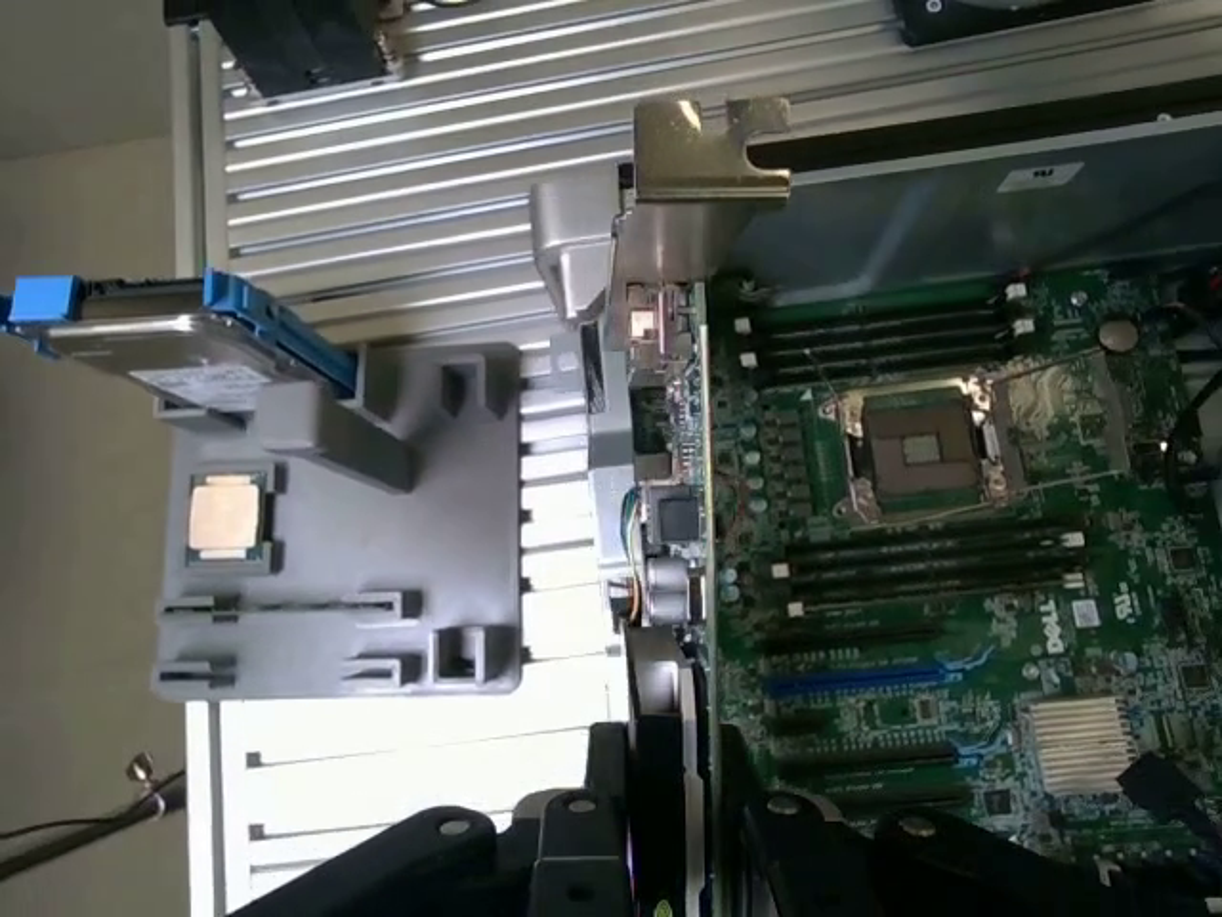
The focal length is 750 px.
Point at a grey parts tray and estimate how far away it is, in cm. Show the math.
Location: (371, 581)
Endpoints: (169, 524), (519, 521)
Size in pixels = √((519 - 169)² + (524 - 521)²) = 350 px
Actual size ≈ 21.2 cm
Depth = focal length × actual size / size in pixels = 750 × 21.2 / 350 = 45.4 cm
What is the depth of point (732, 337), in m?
0.425
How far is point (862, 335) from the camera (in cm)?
42.0
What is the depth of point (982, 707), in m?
0.381
